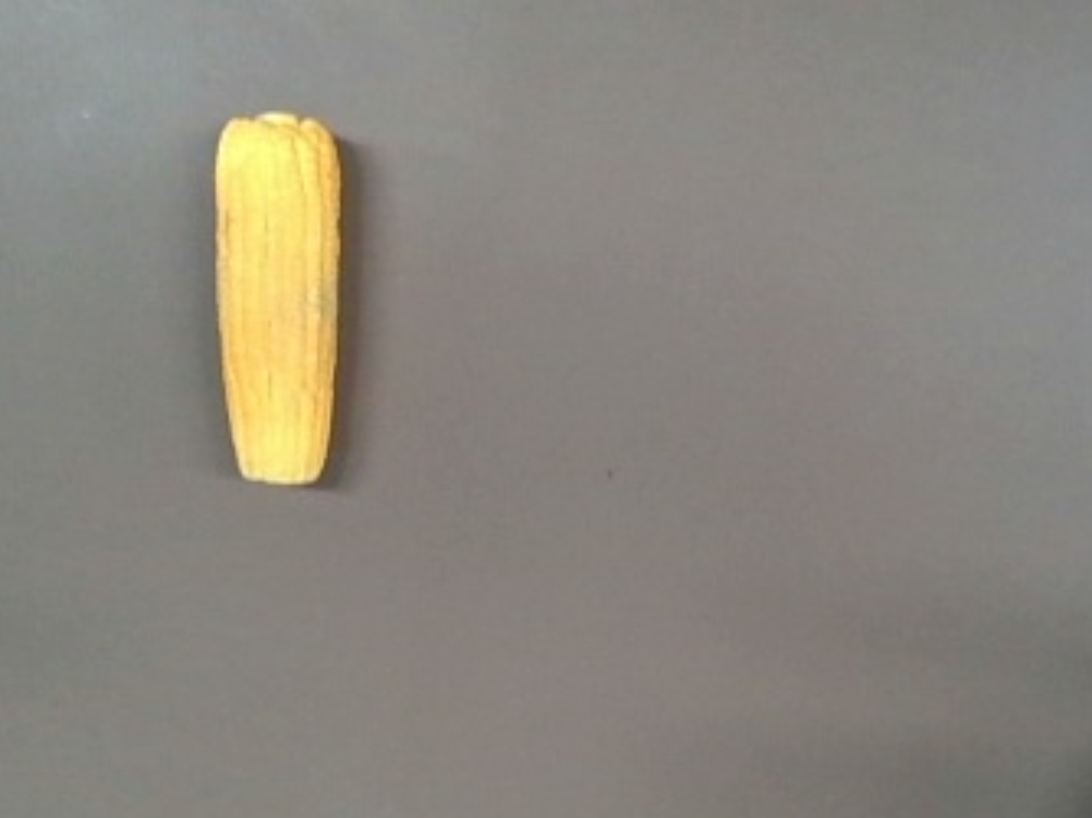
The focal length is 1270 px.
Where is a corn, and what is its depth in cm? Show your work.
Pixel: (279, 171)
Edges: (277, 116), (277, 482)
Span in pixels = 482 - 116 = 366 px
Actual span: about 15.3 cm
Depth = focal length * actual span / span in pixels = 1270 * 15.3 / 366 = 53.1 cm
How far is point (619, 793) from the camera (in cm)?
60.1
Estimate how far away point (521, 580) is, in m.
0.585
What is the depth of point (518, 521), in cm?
58.0
